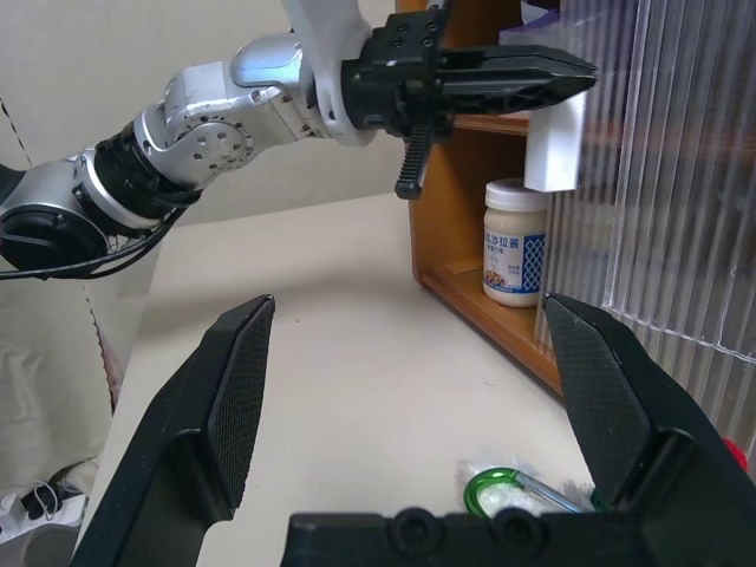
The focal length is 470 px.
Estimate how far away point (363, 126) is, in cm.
25.9
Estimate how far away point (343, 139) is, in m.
0.263
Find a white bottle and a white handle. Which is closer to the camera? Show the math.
White bottle: at (516, 259), depth ≈ 33.6 cm
White handle: at (555, 144), depth ≈ 22.5 cm
Comparison: 22.5 < 33.6
Answer: white handle
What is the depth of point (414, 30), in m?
0.228
